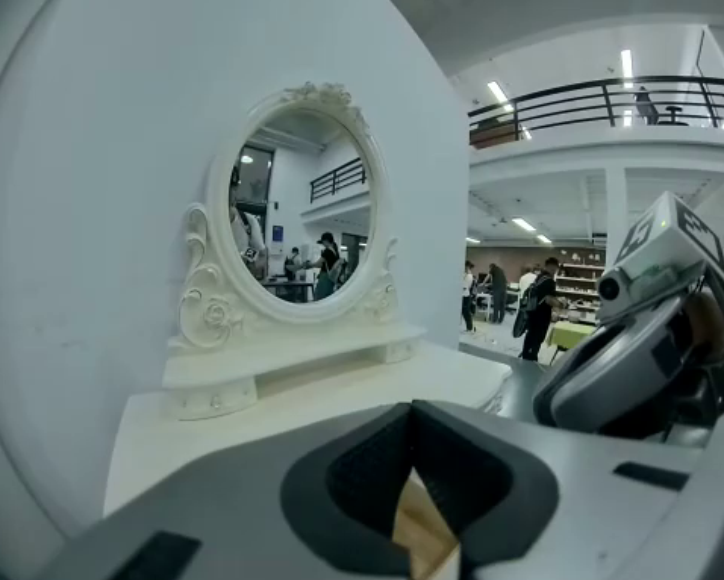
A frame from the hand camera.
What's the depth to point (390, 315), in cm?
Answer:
82.5 cm, roughly.
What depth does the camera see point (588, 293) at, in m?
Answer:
Roughly 3.996 m from the viewpoint.
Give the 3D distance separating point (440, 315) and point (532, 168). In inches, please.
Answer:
roughly 95.9 in
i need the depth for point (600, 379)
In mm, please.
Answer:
I'd say 59 mm.
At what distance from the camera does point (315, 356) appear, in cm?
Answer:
55.0 cm or so.
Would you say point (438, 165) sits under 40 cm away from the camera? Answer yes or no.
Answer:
no
